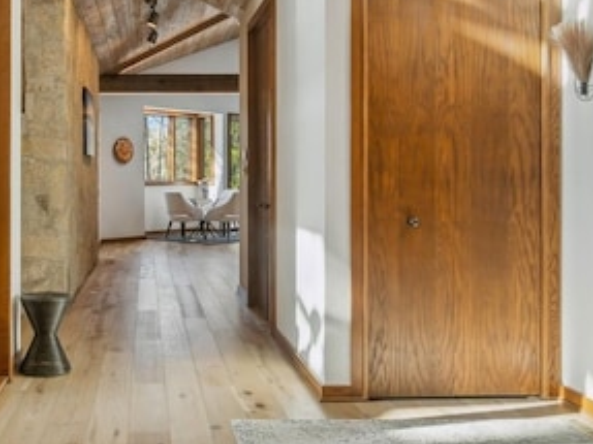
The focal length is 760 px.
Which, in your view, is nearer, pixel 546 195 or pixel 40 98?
pixel 546 195

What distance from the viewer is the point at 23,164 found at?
214 inches

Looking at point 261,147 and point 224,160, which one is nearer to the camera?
point 261,147

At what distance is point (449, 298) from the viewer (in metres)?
3.76

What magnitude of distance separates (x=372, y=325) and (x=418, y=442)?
2.14 feet

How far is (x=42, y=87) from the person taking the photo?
546 cm

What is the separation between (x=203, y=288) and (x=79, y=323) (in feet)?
6.50

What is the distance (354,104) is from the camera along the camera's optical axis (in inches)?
142

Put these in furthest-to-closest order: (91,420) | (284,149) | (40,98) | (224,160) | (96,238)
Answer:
1. (224,160)
2. (96,238)
3. (40,98)
4. (284,149)
5. (91,420)

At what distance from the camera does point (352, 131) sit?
142 inches

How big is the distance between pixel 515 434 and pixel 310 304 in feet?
3.55

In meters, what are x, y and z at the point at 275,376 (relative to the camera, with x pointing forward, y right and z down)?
(4.09, -0.12, 0.80)

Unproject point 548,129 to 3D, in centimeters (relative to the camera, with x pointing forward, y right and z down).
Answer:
(378, 114, -44)

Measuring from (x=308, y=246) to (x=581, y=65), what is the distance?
1.47 m

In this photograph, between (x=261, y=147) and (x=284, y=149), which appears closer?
(x=284, y=149)

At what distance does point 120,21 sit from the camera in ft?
26.7

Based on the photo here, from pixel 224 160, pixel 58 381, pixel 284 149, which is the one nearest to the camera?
pixel 58 381

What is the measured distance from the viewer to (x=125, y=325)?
5.29 m

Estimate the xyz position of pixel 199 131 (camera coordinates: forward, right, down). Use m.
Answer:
(13.73, -1.77, -1.65)

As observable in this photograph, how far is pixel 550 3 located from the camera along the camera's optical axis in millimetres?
3733

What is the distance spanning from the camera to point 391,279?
370 cm

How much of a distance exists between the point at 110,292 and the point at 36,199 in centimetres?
154

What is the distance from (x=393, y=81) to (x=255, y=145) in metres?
2.59
